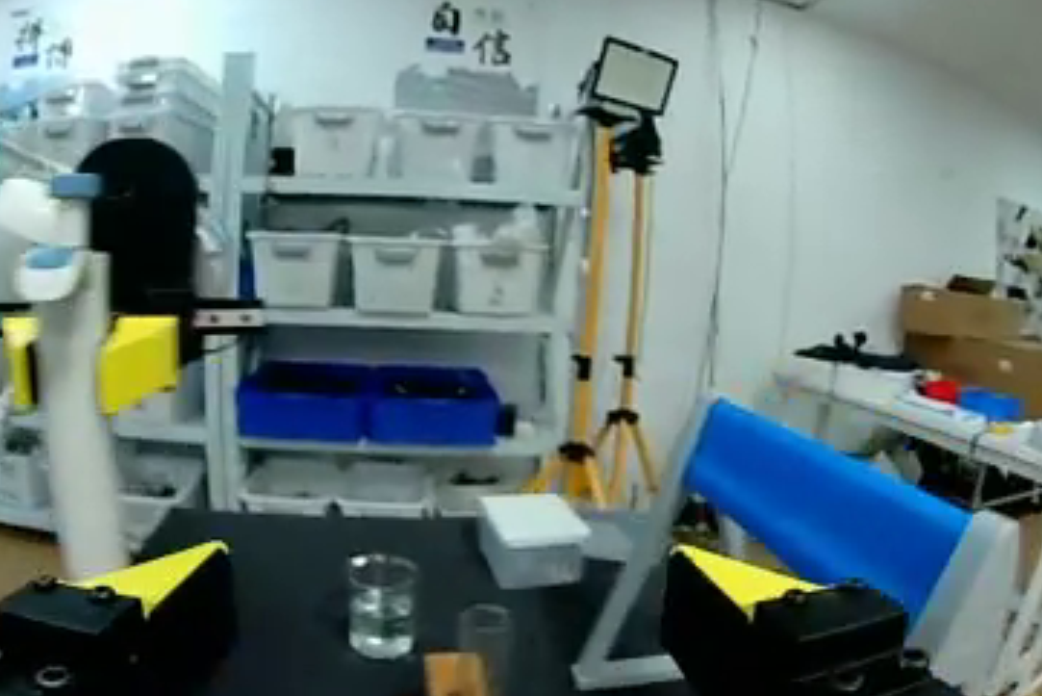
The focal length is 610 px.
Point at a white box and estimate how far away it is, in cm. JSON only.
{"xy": [393, 270], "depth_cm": 183.8}
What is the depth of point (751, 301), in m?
2.642
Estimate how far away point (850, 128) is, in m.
2.610
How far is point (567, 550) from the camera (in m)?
0.652
